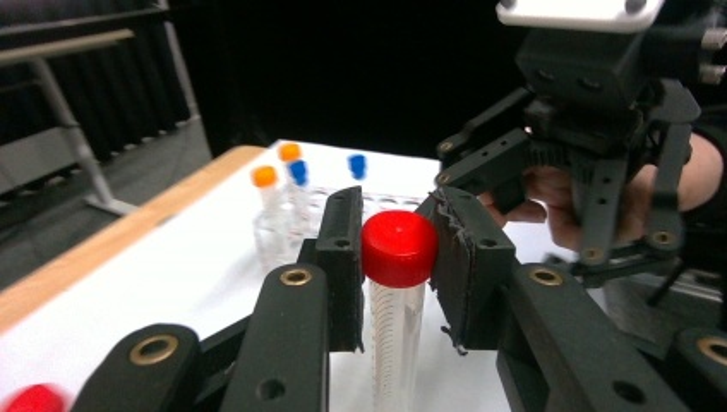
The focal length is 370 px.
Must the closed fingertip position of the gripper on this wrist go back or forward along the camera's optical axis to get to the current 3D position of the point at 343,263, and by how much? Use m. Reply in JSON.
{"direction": "back", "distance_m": 0.037}

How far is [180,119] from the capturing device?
249.7cm

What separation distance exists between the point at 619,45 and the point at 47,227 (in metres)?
2.060

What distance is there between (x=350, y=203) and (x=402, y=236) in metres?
0.016

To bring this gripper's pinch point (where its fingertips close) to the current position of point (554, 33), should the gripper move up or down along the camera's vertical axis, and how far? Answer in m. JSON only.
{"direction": "up", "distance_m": 0.081}

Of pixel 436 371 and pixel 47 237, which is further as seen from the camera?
pixel 47 237

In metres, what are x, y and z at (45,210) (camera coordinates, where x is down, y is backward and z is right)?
(0.017, -1.707, -1.471)

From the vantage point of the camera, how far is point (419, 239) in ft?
0.319

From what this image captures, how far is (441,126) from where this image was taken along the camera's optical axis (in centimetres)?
99.8

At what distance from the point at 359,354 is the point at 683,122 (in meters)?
0.255

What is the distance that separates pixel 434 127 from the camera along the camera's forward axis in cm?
100.9

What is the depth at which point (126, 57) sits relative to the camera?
81.21 inches

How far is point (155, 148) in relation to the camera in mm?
2234

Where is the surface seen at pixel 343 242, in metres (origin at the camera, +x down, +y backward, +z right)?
(0.008, -0.079, -0.004)

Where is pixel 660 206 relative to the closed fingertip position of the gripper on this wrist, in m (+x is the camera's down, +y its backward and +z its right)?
(-0.007, -0.022, 0.100)

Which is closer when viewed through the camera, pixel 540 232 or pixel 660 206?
pixel 660 206

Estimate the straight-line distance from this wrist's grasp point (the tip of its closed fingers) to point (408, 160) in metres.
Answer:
0.481

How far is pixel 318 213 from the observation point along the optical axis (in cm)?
35.5

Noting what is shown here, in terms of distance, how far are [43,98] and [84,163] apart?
49.9 centimetres

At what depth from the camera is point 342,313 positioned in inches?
3.14

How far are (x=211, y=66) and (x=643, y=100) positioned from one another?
1436 mm

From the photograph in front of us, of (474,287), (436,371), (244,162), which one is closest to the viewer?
(474,287)

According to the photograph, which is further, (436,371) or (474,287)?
(436,371)

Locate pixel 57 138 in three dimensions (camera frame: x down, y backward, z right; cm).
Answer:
(-27.3, -147.2, -122.1)

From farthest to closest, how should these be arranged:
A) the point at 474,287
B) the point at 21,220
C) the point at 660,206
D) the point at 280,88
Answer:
the point at 21,220
the point at 280,88
the point at 660,206
the point at 474,287

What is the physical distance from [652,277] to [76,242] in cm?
211.0

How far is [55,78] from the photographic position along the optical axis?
178.2 cm
